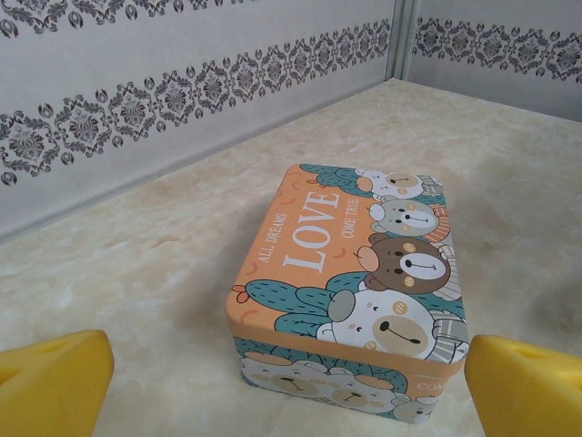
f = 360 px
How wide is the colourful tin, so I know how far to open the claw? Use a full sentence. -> The colourful tin measures 12.8 cm across.
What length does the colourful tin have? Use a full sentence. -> The actual length of the colourful tin is close to 18.0 cm.
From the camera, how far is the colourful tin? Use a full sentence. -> From the lens, the colourful tin is about 22.1 cm away.
